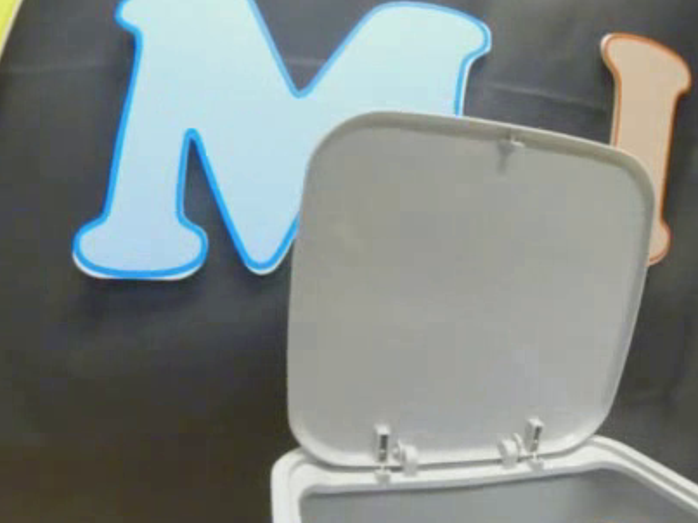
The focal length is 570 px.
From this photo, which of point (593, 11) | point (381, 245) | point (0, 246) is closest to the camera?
point (381, 245)

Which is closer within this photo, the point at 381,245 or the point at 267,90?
the point at 381,245

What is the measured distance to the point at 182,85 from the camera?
49.7cm

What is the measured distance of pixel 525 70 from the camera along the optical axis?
0.594 meters

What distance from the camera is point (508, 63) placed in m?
0.587

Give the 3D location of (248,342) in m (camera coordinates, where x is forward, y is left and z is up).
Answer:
(0.534, 0.100, -0.088)

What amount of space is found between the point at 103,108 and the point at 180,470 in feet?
1.360

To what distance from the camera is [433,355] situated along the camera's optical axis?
0.954 feet

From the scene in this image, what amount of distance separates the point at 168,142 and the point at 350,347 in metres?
0.330

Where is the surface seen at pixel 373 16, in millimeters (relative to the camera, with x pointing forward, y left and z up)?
(540, -15, 297)

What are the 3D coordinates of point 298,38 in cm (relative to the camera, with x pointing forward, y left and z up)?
(52.8, 5.9, 25.8)

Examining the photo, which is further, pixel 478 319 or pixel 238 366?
pixel 238 366

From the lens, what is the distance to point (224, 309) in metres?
0.526

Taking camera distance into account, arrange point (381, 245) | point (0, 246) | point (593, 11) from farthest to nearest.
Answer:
point (593, 11) > point (0, 246) > point (381, 245)

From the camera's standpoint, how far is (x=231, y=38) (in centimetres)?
50.5

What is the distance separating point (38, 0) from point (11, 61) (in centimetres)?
7.9

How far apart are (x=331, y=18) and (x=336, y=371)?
43.6cm

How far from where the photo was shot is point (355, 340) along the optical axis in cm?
28.2

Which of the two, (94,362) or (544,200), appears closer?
(544,200)

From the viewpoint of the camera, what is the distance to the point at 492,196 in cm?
28.7

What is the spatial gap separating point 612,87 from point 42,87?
66.6 centimetres

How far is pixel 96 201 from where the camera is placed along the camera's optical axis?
1.611 feet

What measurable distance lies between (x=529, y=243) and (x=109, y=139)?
405 mm
